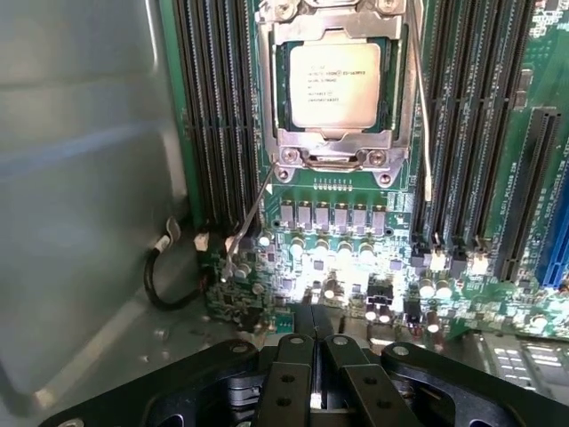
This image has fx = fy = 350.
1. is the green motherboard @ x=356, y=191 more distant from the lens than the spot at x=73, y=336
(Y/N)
Y
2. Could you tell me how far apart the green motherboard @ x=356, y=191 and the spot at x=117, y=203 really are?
12.5 centimetres
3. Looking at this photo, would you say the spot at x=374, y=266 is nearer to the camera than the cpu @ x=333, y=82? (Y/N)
N
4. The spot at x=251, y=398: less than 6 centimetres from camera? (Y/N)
N
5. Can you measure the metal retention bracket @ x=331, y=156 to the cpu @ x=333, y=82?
3.7 centimetres
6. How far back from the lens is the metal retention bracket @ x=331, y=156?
18.6 centimetres
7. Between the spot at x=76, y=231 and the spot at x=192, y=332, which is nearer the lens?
The spot at x=76, y=231
